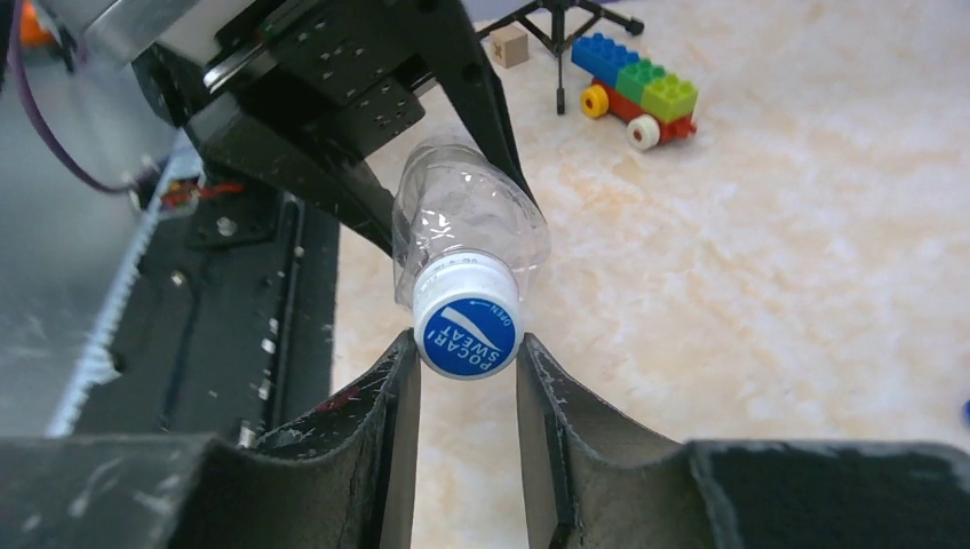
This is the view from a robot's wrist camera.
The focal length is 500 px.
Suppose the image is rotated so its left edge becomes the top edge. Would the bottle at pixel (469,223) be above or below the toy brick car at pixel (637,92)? above
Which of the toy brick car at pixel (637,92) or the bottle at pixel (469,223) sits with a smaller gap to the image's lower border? the bottle
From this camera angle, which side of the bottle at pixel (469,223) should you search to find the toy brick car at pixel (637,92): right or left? right
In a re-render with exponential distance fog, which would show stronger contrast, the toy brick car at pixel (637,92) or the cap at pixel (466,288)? the cap
